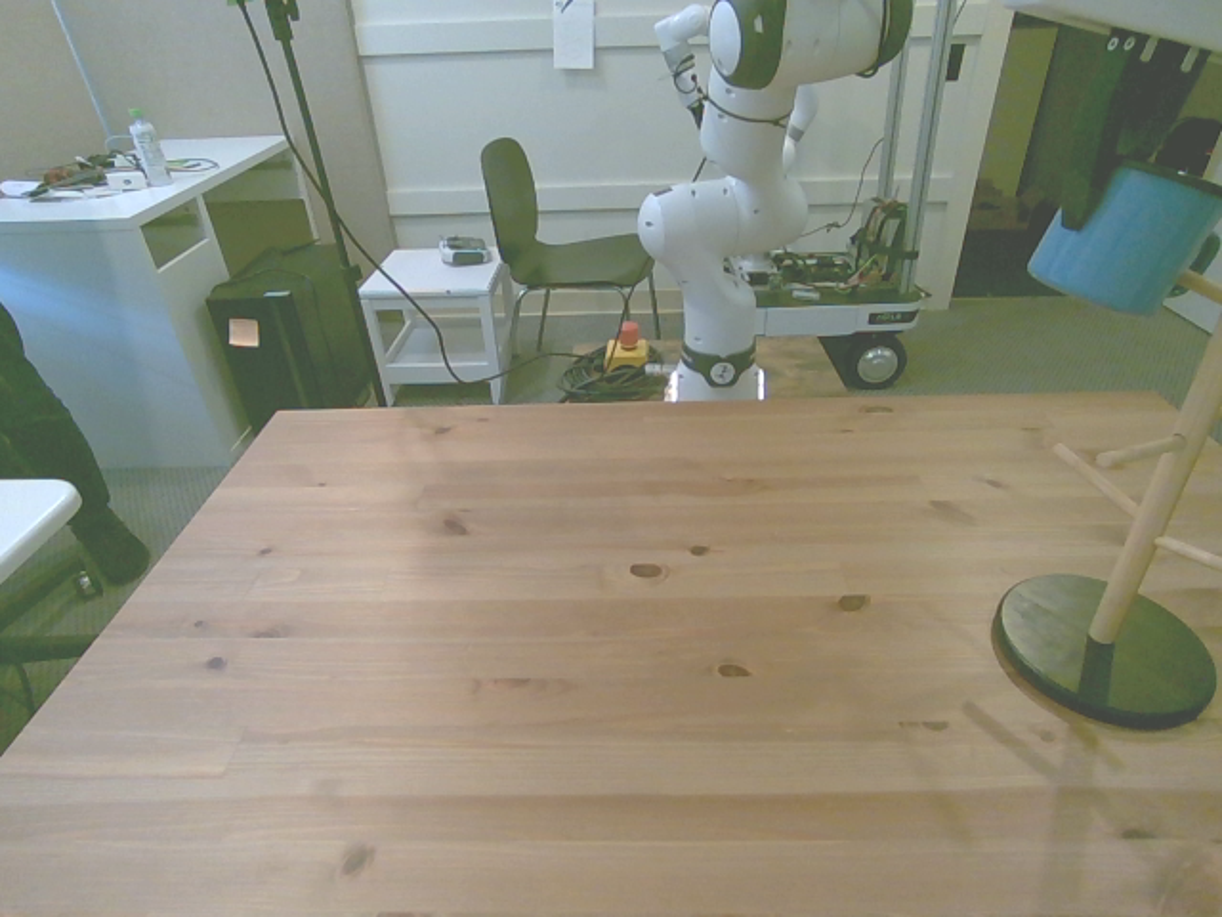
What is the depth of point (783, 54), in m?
0.748
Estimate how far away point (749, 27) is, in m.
0.730
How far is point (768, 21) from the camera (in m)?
0.725
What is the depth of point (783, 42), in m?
0.741
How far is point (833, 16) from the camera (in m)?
0.738
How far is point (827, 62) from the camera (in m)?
0.769
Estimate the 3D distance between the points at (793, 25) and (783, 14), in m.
0.015
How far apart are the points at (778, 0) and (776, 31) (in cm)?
2.5
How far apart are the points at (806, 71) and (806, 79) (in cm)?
1.6
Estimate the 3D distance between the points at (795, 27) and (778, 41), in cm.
2.1
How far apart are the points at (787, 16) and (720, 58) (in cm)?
7.6
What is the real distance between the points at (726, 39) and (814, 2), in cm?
8.8
